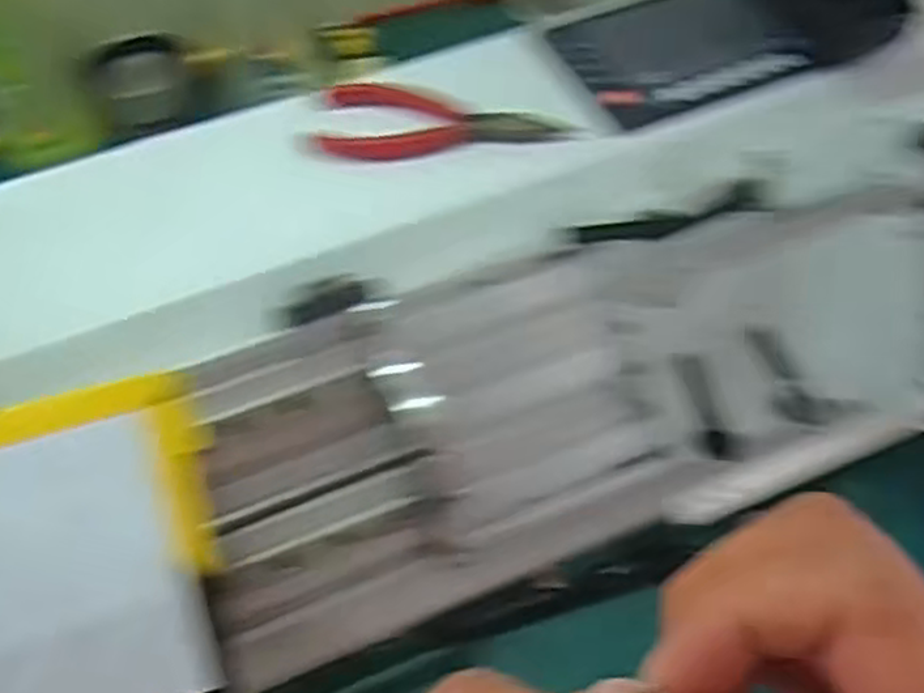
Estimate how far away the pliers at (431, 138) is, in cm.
45.6
